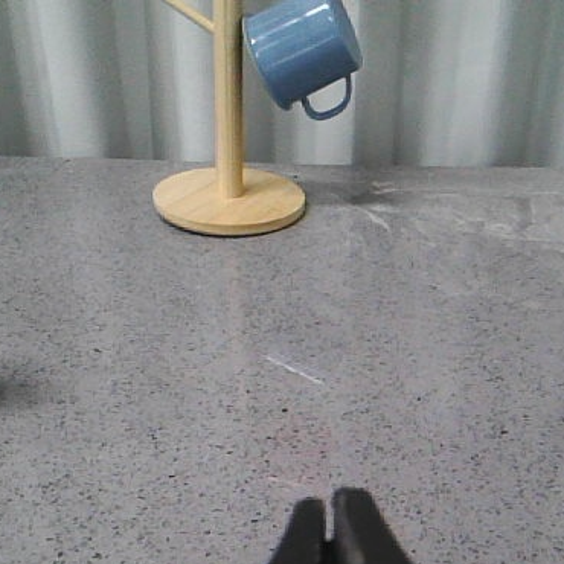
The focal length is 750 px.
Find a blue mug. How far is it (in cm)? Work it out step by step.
Location: (302, 41)
Edges: (263, 78), (355, 38)
Size in pixels = √((355 - 263)² + (78 - 38)²) = 100 px
Actual size ≈ 7.4 cm
Depth = focal length × actual size / size in pixels = 750 × 7.4 / 100 = 55.5 cm
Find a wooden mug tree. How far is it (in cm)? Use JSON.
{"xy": [227, 198], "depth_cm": 61.7}
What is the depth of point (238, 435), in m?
0.376
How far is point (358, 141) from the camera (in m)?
0.758
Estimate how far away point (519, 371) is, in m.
0.434
